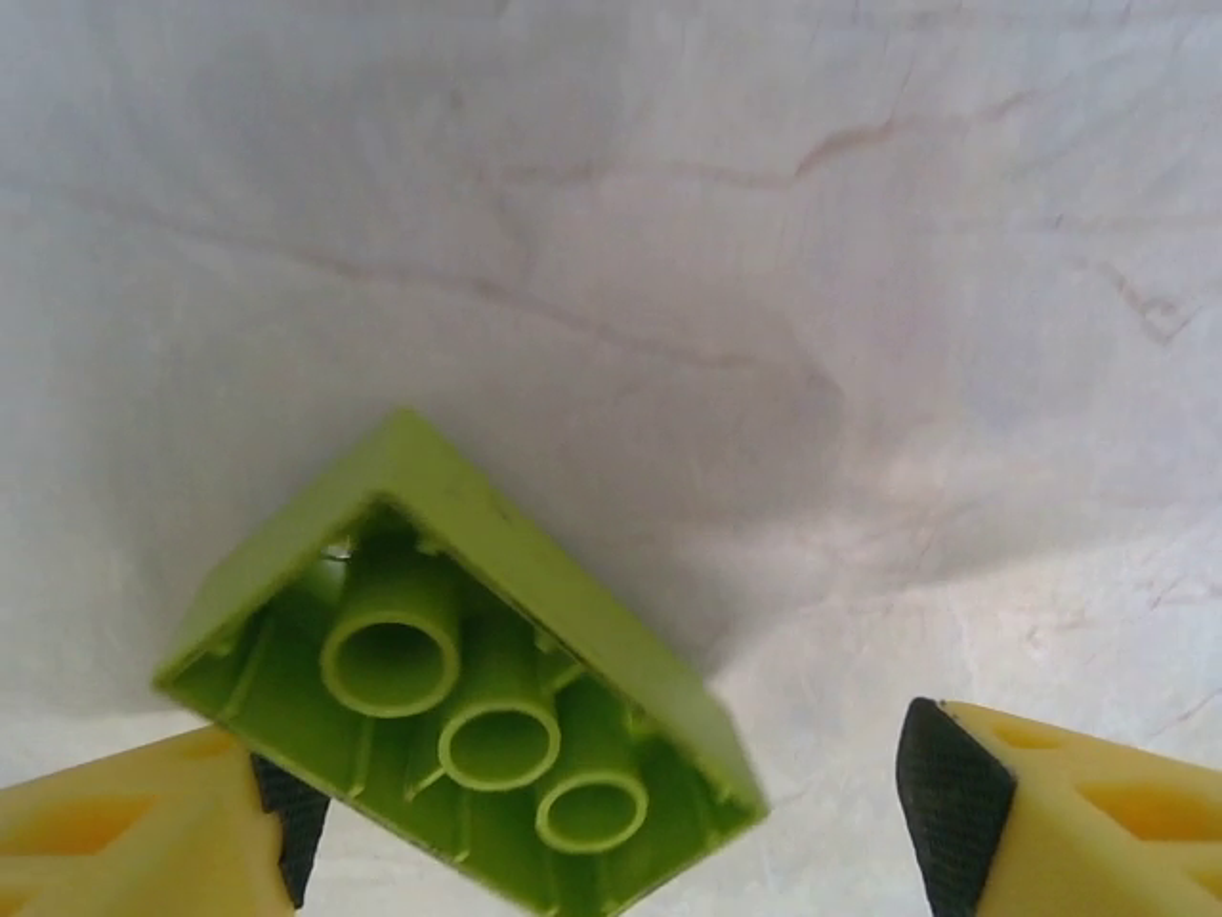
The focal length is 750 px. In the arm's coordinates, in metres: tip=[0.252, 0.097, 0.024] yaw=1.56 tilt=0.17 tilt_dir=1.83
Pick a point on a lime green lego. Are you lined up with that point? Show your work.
Lime green lego: pixel (401, 640)
Where the gripper would land: (614, 744)
Error right in the image ≈ -0.023 m
Error up in the image ≈ 0.018 m
Image right, in the arm's axes = (cos(yaw), sin(yaw)) = (cos(1.56), sin(1.56)) = (0.011, 1.000)
Image up, in the arm's axes = (-sin(yaw), cos(yaw)) = (-1.000, 0.011)
Move = error right × image right + error up × image up = -0.023 × (0.011, 1.000) + 0.018 × (-1.000, 0.011) = (-0.018, -0.023) m
New position = tip + move = (0.252, 0.097) + (-0.018, -0.023) = (0.234, 0.074) m
Length of the move = √((-0.018)² + (-0.023)²) = 0.029 m
Lined up (within 0.02 m)? 0.029 ≥ 0.02, so no
